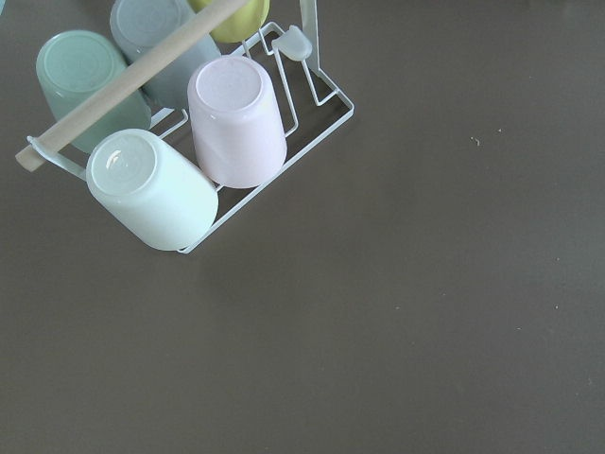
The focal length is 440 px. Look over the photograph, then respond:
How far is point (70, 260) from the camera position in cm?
44.5

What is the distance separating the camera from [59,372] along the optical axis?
427mm

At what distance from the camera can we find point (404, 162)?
0.446m

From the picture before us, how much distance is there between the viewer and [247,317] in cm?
42.8

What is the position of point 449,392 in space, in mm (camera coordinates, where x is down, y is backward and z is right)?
(151, -409, 136)

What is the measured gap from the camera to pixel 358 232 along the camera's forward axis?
17.20 inches

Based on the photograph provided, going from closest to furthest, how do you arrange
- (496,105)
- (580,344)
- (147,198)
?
(147,198) → (580,344) → (496,105)

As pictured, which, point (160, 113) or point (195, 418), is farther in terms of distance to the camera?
point (160, 113)

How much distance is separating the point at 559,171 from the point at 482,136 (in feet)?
0.269

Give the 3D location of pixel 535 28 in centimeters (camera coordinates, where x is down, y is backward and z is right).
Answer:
(-21.2, -46.2, 24.6)

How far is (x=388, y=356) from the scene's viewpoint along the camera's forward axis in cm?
41.7

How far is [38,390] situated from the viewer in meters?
0.425

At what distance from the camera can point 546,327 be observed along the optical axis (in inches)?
16.32

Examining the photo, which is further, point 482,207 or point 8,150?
point 8,150

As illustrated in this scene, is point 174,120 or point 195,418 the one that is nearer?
point 195,418

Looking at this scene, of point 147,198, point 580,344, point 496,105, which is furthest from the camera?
point 496,105

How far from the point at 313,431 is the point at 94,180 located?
29.1cm

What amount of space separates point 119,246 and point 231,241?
0.373 ft

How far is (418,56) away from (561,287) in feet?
0.894

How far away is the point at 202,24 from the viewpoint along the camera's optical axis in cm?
29.1

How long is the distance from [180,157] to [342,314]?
21.5cm

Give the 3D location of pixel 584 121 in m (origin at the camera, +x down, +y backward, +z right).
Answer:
(-0.109, -0.444, 0.286)

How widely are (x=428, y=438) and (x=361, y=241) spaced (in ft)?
0.628
